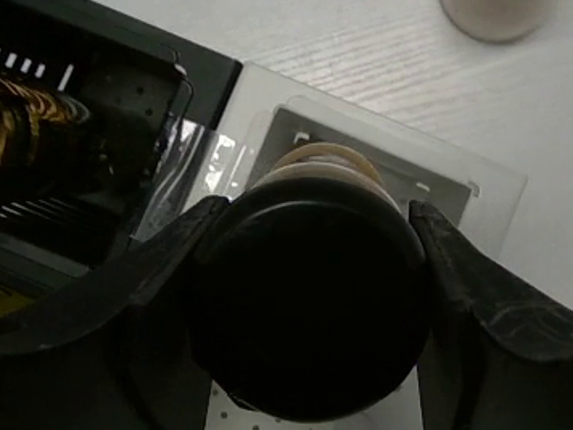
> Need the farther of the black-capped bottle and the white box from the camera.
The white box is deeper.
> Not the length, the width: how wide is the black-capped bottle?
Around 4.1 cm, I'd say.
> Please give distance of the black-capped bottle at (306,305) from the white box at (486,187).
Just about 12.8 cm.
